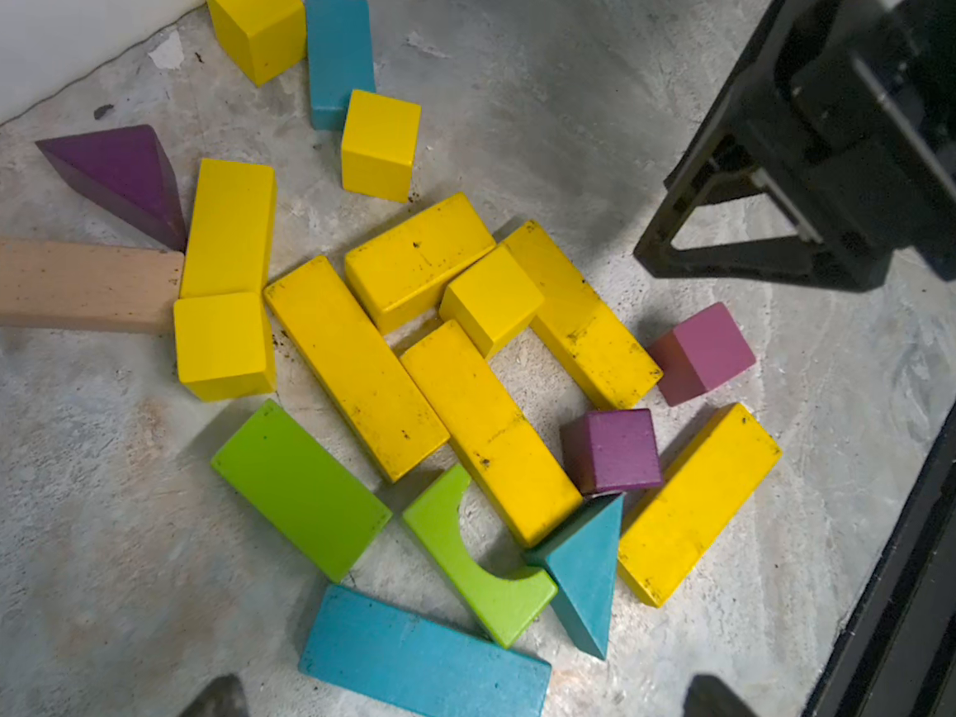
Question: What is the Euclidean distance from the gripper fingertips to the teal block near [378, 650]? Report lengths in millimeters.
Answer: Approximately 118 mm

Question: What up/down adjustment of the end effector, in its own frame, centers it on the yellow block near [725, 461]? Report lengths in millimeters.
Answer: 50 mm down

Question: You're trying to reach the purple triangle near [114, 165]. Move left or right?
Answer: Left

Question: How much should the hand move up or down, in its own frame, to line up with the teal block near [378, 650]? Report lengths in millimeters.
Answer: 84 mm down

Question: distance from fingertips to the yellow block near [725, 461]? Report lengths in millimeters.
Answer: Approximately 185 mm

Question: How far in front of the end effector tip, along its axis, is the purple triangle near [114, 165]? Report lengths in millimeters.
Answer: Approximately 161 mm

